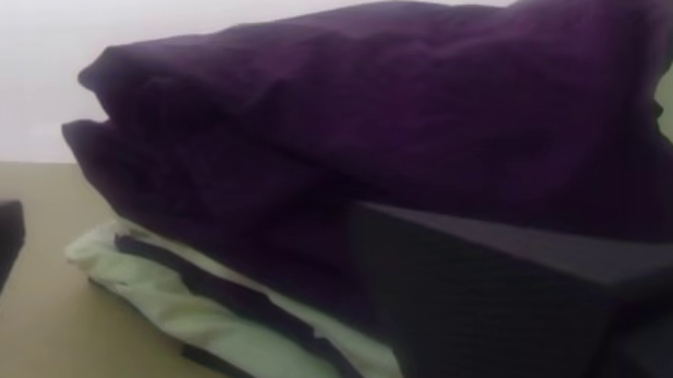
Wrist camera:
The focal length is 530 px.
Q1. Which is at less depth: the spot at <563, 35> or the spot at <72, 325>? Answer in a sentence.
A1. The closer one is the spot at <563, 35>.

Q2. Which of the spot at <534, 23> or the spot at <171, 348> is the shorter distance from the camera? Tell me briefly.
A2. The spot at <534, 23>, I think.

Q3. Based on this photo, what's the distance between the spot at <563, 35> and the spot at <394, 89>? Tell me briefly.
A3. 8.3 cm

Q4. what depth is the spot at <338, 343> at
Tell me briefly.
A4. Depth: 22.6 cm.

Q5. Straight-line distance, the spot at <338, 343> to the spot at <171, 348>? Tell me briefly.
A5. Somewhere around 11.2 cm.

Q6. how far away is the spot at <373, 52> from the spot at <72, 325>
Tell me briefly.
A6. 23.5 cm

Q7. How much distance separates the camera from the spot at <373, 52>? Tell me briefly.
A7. About 24.5 cm.

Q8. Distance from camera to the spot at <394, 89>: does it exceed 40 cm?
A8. No

